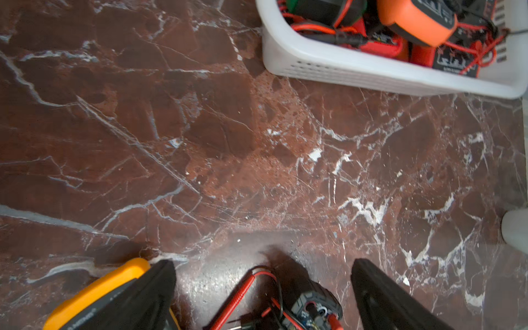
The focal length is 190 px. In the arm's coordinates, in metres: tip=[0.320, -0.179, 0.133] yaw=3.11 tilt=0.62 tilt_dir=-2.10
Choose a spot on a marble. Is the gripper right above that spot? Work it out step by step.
Marble: at (222, 167)
Where the gripper would land: (227, 218)
Error right in the image ≈ -0.006 m
Error up in the image ≈ 0.055 m
Image right, in the arm's axes = (cos(yaw), sin(yaw)) = (cos(3.11), sin(3.11)) = (-1.000, 0.032)
Image up, in the arm's axes = (-sin(yaw), cos(yaw)) = (-0.032, -1.000)
Move = error right × image right + error up × image up = -0.006 × (-1.000, 0.032) + 0.055 × (-0.032, -1.000) = (0.004, -0.055) m
Target = tip + move = (0.320, -0.179) + (0.004, -0.055) = (0.324, -0.234) m
Length of the move = √(0.004² + (-0.055)²) = 0.055 m
Lined up (within 0.02 m)? 0.055 ≥ 0.02, so no
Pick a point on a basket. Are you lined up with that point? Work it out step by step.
Basket: at (349, 66)
Where the gripper would land: (227, 218)
Error right in the image ≈ 0.076 m
Error up in the image ≈ 0.123 m
Image right, in the arm's axes = (cos(yaw), sin(yaw)) = (cos(3.11), sin(3.11)) = (-1.000, 0.032)
Image up, in the arm's axes = (-sin(yaw), cos(yaw)) = (-0.032, -1.000)
Move = error right × image right + error up × image up = 0.076 × (-1.000, 0.032) + 0.123 × (-0.032, -1.000) = (-0.080, -0.121) m
Target = tip + move = (0.320, -0.179) + (-0.080, -0.121) = (0.240, -0.300) m
Length of the move = √((-0.080)² + (-0.121)²) = 0.145 m
Lined up (within 0.02 m)? 0.145 ≥ 0.02, so no
